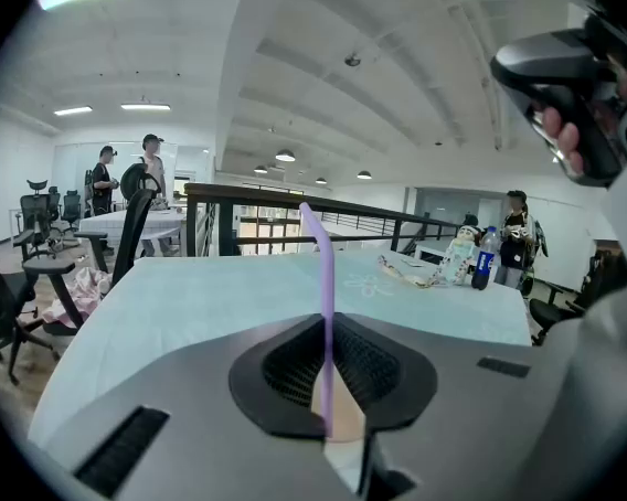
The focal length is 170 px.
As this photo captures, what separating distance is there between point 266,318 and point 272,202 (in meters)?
0.594

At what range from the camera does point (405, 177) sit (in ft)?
16.766

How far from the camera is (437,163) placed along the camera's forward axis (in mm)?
4132

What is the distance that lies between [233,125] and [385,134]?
4853 millimetres

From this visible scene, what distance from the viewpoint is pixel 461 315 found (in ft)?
0.992

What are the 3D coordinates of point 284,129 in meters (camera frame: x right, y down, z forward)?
(-1.028, -3.946, 4.666)

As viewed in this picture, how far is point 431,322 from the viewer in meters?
0.291

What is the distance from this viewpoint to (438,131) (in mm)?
3325

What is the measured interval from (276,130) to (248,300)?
6.028m

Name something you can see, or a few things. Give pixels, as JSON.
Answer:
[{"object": "tan paper cup", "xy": [347, 413]}, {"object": "straw", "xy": [328, 278]}]

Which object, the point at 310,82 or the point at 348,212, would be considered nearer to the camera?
the point at 348,212

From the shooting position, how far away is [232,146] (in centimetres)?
538.6

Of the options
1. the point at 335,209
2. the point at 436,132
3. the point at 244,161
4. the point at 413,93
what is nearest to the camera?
the point at 335,209

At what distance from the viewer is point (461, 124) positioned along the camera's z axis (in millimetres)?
2563

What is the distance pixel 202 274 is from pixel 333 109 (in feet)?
16.189

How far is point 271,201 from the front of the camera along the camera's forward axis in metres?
0.754

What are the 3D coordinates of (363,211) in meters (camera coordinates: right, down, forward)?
(0.343, -0.268, 1.086)

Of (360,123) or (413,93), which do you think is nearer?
(413,93)
